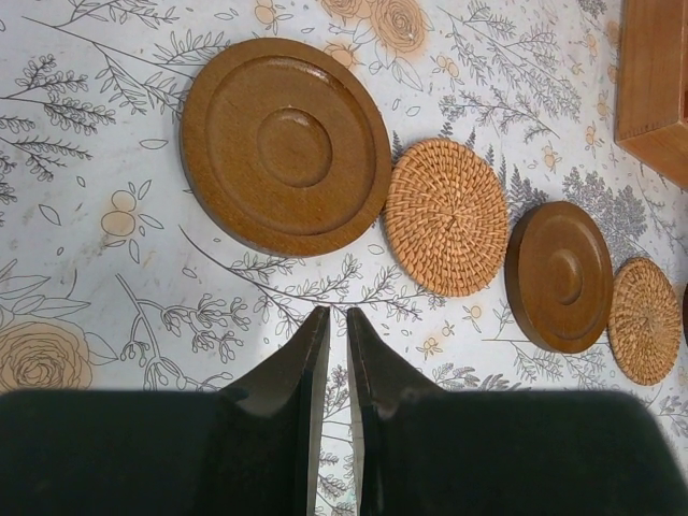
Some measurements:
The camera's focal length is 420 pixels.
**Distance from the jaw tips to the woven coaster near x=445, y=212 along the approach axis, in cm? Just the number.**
10.5

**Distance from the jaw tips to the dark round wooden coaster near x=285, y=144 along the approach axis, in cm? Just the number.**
9.7

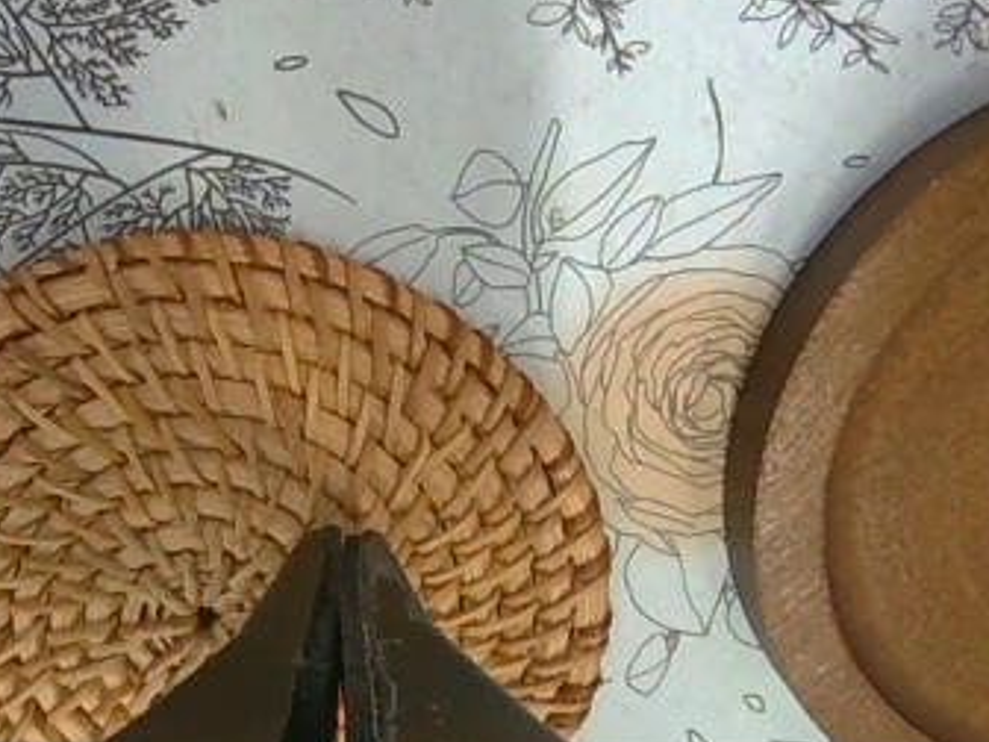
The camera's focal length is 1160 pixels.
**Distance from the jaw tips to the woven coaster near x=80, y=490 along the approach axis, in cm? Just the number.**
0.7

